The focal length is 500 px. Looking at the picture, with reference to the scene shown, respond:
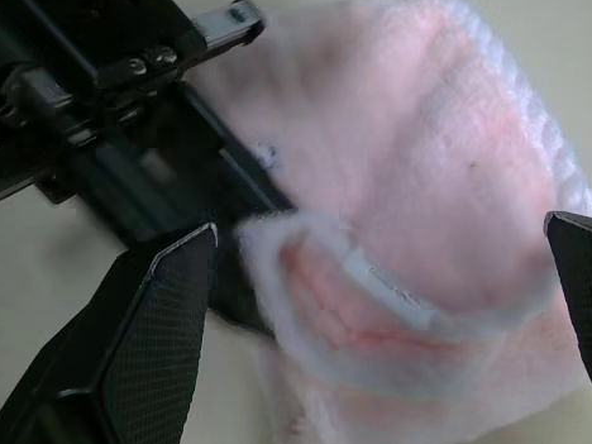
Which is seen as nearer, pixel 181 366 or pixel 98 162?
pixel 181 366

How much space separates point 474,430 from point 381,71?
0.108 meters

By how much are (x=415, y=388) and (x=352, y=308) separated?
23mm

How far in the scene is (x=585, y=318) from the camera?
85 mm

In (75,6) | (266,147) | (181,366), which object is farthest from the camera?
(266,147)

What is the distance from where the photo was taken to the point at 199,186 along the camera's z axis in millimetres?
130

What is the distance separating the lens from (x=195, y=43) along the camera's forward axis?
13.3 centimetres

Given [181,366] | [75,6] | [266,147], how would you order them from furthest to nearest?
1. [266,147]
2. [75,6]
3. [181,366]

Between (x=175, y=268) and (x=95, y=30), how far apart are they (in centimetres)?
6.4

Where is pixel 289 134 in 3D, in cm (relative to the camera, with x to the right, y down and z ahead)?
(-0.2, -3.0, 17.0)

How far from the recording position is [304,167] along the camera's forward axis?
16.5cm

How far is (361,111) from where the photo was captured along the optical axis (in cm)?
16.1

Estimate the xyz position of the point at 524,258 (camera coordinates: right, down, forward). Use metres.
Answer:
(0.058, 0.009, 0.122)

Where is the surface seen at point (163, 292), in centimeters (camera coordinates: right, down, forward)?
(-2.0, 1.1, 7.6)

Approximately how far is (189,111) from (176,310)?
7.0cm

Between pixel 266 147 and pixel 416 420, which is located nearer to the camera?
pixel 416 420

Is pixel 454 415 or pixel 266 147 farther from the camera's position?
pixel 266 147

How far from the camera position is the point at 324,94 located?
0.550ft

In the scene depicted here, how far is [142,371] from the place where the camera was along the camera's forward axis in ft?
0.224

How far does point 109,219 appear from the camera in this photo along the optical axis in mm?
125

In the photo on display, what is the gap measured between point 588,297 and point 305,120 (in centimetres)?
10.9

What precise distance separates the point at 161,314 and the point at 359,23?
12.1cm

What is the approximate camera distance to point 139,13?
0.123 m
